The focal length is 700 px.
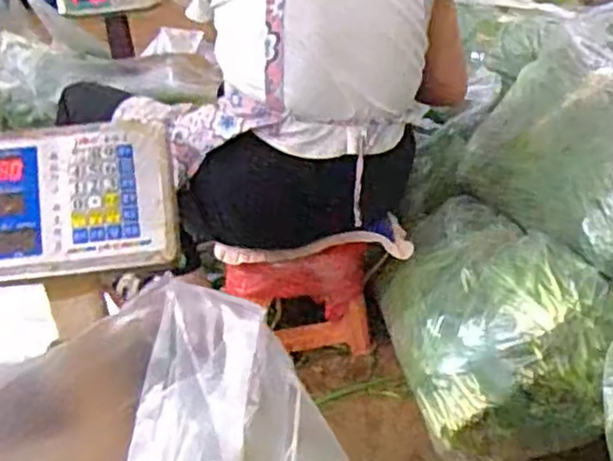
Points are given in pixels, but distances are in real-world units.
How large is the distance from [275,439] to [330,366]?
2.814ft

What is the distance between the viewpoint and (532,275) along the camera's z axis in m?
0.919

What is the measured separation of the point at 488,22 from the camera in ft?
5.028

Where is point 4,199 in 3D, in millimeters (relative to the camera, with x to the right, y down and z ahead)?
(-287, -29, 668)

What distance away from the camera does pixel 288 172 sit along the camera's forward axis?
1074 millimetres

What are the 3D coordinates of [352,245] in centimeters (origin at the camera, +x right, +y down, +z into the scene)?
(7.8, 2.5, 118.3)

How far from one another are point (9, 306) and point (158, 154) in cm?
97.3

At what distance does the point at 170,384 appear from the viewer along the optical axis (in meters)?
0.327

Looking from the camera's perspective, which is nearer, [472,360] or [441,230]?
[472,360]

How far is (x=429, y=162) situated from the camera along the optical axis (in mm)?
1295

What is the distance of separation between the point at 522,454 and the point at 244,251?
0.524 m

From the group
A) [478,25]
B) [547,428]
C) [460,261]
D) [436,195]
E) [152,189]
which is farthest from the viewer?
[478,25]

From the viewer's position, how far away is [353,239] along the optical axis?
1.143 metres

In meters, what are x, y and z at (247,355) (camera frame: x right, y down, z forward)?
(-0.027, 0.056, 0.312)

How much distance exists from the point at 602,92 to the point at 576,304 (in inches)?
14.10

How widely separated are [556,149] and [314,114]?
0.343 metres

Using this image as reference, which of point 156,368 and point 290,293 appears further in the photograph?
point 290,293

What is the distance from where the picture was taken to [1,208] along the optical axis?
0.665m

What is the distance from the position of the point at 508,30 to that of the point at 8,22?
1.677 metres

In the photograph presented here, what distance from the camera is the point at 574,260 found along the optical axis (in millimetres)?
935

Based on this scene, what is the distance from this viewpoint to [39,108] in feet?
4.719

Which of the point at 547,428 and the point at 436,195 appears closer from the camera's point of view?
the point at 547,428

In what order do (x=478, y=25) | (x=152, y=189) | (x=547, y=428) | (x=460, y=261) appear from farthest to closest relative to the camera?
(x=478, y=25), (x=460, y=261), (x=547, y=428), (x=152, y=189)
